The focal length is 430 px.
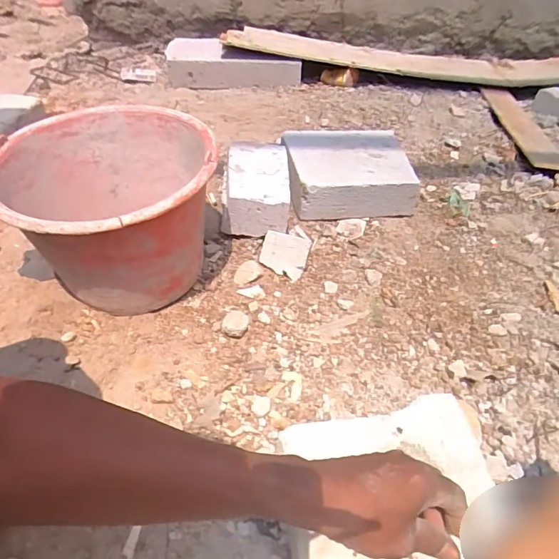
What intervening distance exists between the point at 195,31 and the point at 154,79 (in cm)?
22.7

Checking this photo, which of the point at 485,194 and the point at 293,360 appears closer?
the point at 293,360

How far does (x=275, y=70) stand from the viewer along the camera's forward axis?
1.151 metres

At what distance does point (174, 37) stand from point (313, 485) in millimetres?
1387

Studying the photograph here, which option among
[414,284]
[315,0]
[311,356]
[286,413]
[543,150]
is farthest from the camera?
[315,0]

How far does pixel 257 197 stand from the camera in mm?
686

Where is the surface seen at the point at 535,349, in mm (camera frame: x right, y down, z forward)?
(358, 98, 606)

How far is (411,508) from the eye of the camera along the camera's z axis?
313 mm

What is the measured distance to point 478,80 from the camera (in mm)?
1169

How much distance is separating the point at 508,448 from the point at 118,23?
4.616ft

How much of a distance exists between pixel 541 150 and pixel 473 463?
0.767m

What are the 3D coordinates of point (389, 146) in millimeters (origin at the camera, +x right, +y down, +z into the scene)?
(211, -255, 832)

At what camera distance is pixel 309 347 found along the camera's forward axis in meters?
0.598

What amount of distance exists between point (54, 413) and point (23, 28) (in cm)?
165.3

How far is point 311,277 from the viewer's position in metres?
0.689

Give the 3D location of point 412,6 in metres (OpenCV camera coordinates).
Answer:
(0.379, -0.778, 1.240)

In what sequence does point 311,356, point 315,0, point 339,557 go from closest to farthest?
1. point 339,557
2. point 311,356
3. point 315,0

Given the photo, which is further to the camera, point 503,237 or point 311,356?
point 503,237

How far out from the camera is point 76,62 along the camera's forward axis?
50.48 inches

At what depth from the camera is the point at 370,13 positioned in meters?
1.206

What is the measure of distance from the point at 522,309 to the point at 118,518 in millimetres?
611

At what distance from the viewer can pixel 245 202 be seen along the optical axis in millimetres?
683

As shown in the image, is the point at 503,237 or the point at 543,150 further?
the point at 543,150
